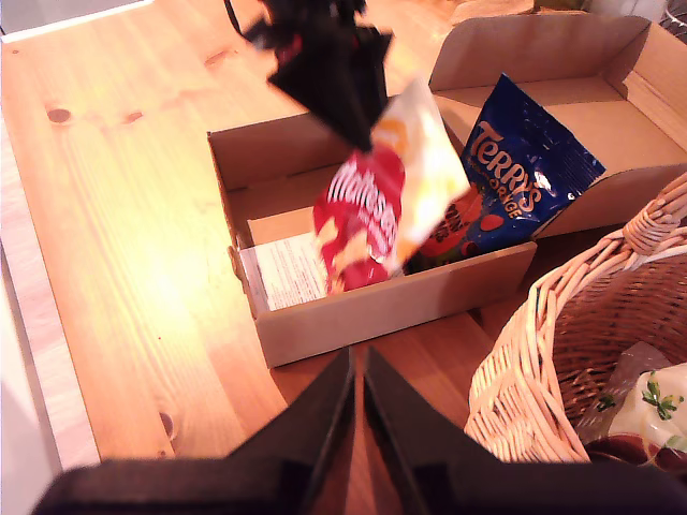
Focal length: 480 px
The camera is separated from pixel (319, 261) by forty-one centimetres.
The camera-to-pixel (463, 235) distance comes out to thirty-five centimetres.
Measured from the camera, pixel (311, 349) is thirty-five centimetres away.
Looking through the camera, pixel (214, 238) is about forty-three centimetres away.
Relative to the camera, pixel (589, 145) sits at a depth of forty-three centimetres.
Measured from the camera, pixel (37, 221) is forty-five centimetres away.
